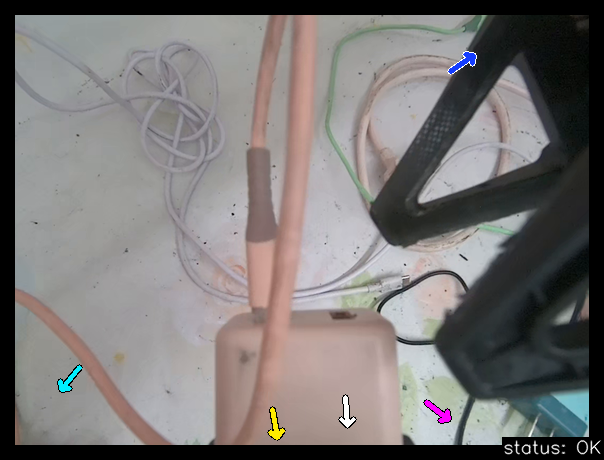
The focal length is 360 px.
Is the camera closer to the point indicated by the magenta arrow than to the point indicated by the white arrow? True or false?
false
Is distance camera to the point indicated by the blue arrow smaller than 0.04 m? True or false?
false
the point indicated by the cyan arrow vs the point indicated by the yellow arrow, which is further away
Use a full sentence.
Depth comparison of the point indicated by the cyan arrow and the point indicated by the yellow arrow: the farther is the point indicated by the cyan arrow.
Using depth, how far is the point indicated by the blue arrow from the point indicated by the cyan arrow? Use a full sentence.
In the real scene, the point indicated by the blue arrow and the point indicated by the cyan arrow are separated by 0.272 m, point to point.
